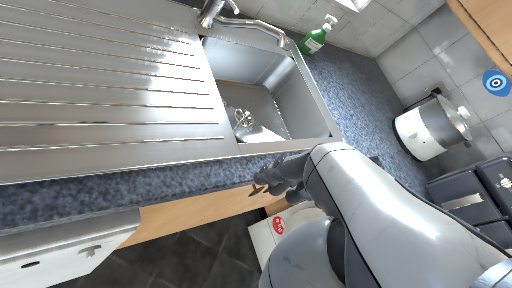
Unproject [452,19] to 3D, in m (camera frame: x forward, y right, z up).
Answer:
(1.306, 0.972, 0.616)

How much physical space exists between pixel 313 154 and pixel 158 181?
15.60 inches

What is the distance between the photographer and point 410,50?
57.22 inches

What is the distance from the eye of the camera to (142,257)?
1209mm

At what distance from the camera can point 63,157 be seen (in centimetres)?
40.0

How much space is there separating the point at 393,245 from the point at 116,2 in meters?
0.74

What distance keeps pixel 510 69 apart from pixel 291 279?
4.162 feet

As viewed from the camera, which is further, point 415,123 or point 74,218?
point 415,123

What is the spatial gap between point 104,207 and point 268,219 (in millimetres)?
1127

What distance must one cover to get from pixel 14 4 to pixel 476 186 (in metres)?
1.39

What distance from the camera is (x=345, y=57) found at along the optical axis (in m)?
1.32

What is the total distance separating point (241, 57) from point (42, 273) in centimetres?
78.0

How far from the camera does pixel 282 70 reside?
101.5 centimetres

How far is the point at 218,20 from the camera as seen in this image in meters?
0.74

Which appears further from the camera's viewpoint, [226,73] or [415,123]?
[415,123]

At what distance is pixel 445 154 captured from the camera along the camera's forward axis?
1.36m

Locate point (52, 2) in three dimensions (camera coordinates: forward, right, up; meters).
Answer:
(0.514, -0.396, 0.275)

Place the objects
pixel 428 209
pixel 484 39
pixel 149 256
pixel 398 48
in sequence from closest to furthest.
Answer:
pixel 428 209
pixel 484 39
pixel 149 256
pixel 398 48

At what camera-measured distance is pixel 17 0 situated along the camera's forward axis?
475 millimetres

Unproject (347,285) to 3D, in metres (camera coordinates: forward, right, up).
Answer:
(0.082, 0.029, -0.044)

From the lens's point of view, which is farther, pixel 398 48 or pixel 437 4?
pixel 398 48

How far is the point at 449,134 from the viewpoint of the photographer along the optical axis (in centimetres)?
106.7

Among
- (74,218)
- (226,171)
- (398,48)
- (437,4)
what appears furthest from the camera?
(398,48)
